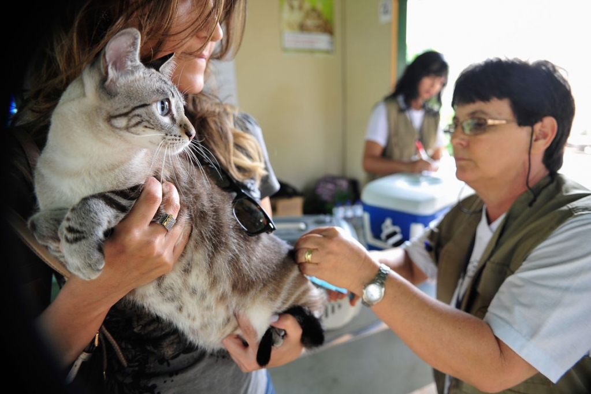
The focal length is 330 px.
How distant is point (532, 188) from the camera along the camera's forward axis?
97 cm

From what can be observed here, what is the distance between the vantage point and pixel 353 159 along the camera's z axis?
389cm

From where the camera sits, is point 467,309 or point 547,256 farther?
point 467,309

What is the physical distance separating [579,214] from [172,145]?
91cm

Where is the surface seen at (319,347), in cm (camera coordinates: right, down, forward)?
(7, 43, 94)

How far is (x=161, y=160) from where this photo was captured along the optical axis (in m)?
0.76

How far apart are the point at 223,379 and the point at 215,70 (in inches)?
36.8

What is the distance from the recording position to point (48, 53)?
55 centimetres

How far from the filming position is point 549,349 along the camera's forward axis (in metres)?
0.71

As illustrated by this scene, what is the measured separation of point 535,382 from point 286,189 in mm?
2578

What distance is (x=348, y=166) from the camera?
3973mm

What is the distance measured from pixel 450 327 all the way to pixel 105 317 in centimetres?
77

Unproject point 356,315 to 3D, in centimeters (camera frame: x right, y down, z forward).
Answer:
(38, 74, 207)

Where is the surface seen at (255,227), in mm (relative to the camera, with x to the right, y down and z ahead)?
(-109, 82, 896)

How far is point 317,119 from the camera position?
3.70 metres

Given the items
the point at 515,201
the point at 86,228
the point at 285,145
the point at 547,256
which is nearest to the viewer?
the point at 86,228

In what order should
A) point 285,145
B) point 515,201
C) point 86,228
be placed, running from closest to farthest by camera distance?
point 86,228 → point 515,201 → point 285,145

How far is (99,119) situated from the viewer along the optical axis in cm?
63

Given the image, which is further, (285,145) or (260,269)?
(285,145)

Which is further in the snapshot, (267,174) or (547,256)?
(267,174)

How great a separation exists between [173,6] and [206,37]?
4.1 inches

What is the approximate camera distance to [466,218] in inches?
48.0

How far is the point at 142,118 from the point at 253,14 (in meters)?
2.40
